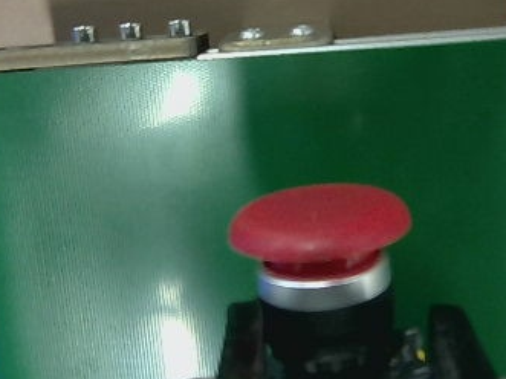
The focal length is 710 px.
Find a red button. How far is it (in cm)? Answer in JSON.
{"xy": [309, 229], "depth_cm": 15.7}
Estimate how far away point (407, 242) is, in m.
0.21
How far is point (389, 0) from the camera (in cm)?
26.8
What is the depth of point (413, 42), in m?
0.20
